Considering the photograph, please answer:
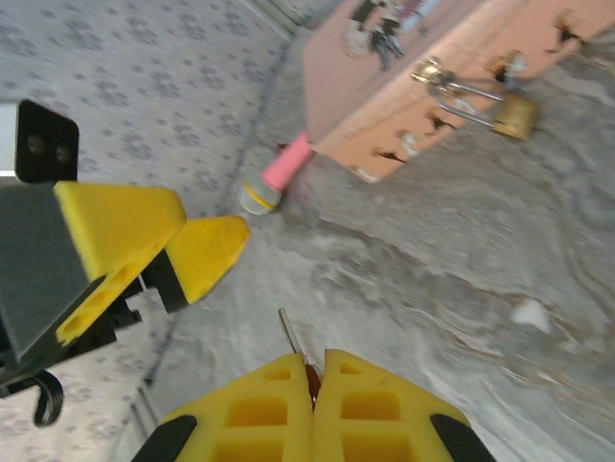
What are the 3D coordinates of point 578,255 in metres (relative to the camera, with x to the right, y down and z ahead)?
(0.166, 0.015, 0.228)

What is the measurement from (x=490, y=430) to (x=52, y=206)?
0.848 feet

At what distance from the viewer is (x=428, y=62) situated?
0.28 m

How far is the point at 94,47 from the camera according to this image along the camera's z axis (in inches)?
21.70

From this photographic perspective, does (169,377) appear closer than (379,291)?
No

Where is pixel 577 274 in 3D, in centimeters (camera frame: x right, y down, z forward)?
(16.2, 2.7, 22.6)

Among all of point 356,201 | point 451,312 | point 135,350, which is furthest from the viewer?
point 135,350

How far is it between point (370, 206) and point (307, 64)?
17.0 centimetres

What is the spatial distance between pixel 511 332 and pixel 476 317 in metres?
0.03

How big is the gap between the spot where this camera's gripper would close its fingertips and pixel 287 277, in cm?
35.0

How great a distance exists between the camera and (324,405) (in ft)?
0.22

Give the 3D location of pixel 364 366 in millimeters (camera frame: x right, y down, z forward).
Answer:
(12, 30, 82)

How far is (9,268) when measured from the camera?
0.11 metres

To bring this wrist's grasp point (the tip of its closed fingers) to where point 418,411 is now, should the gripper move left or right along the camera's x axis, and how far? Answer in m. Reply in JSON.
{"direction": "right", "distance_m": 0.018}

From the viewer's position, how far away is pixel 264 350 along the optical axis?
0.43m

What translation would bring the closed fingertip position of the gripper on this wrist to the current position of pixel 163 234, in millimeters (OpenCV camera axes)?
(-53, -34, 41)

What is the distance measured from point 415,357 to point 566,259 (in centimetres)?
12.4

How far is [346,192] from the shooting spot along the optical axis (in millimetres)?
418

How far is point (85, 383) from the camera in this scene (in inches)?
23.25

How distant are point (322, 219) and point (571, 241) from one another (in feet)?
0.82

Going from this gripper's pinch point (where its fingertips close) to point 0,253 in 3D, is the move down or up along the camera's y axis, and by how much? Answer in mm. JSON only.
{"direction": "up", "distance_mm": 29}

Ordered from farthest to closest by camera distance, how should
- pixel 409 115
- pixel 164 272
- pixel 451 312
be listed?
pixel 409 115
pixel 451 312
pixel 164 272

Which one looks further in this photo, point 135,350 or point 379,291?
point 135,350

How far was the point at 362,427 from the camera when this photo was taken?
0.197 ft

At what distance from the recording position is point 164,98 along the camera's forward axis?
24.15 inches

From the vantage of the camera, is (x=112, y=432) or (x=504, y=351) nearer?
(x=504, y=351)

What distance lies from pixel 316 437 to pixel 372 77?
303 mm
